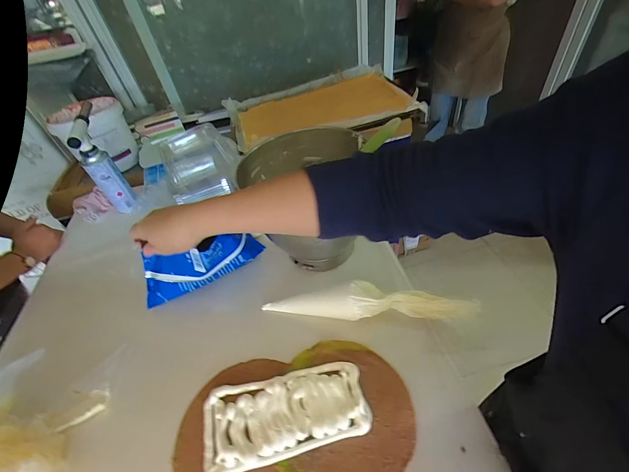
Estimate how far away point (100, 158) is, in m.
0.788
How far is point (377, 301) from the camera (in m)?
0.499
